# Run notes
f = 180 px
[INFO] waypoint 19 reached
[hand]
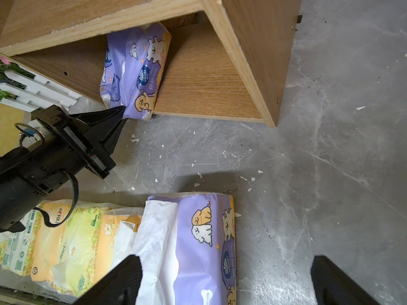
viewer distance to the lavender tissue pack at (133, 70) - 27 cm.
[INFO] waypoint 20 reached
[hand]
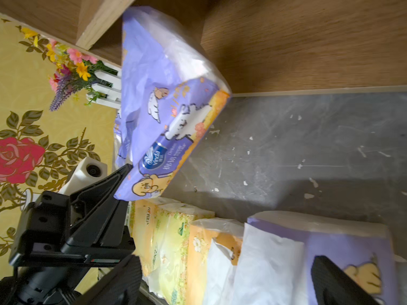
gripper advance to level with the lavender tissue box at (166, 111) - 7 cm.
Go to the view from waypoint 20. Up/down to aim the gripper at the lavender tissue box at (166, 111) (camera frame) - Up.
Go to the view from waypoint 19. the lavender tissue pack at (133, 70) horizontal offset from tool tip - Left: 14 cm.
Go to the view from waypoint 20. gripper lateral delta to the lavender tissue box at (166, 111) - Left: 4 cm.
